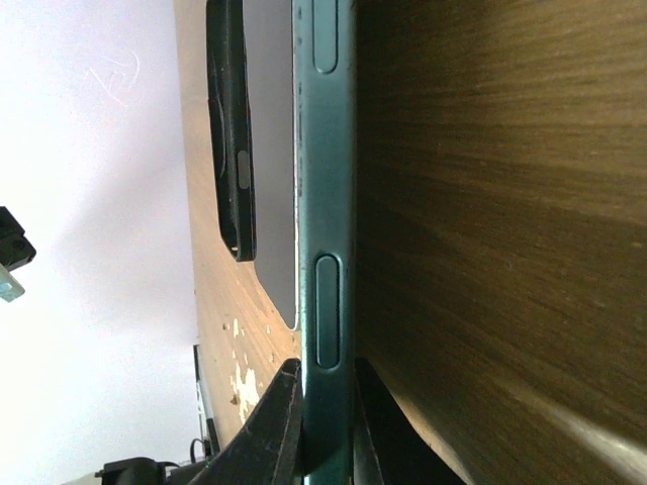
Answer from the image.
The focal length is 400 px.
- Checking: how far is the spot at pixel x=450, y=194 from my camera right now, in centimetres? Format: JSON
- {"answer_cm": 7.7}
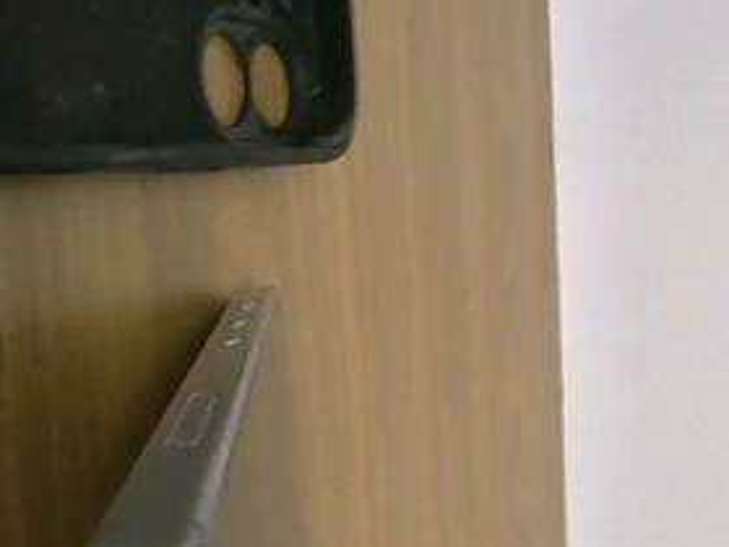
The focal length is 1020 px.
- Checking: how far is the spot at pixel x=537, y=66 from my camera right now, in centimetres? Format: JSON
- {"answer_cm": 37.9}
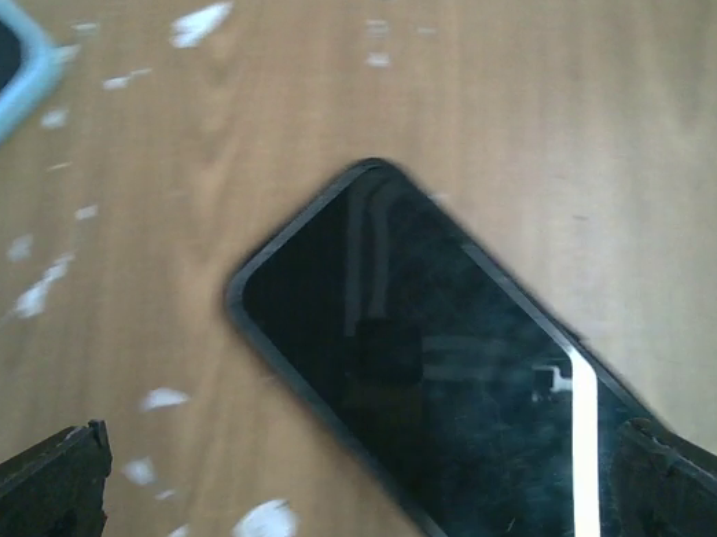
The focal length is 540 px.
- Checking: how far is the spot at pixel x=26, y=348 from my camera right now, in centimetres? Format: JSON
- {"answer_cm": 18.4}
